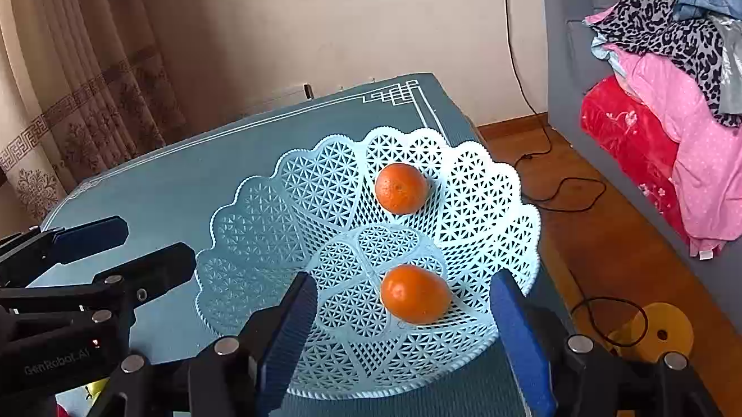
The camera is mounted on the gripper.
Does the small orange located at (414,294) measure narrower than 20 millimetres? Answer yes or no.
no
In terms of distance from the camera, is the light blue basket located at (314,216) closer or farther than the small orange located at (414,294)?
farther
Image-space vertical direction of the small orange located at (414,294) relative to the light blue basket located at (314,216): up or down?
down
